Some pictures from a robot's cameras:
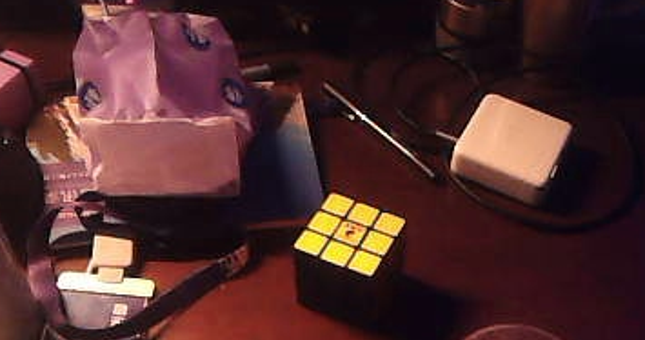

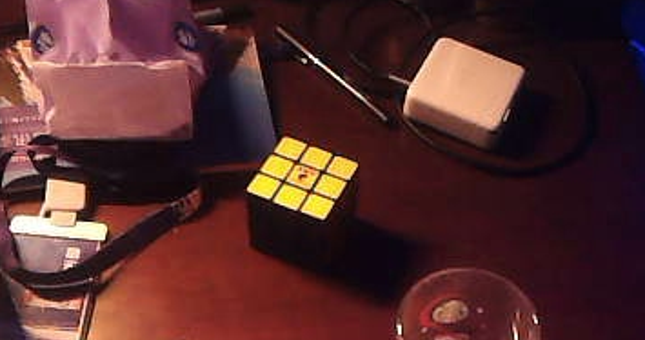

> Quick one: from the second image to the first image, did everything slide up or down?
down
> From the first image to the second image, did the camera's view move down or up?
down
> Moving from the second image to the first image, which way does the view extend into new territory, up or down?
up
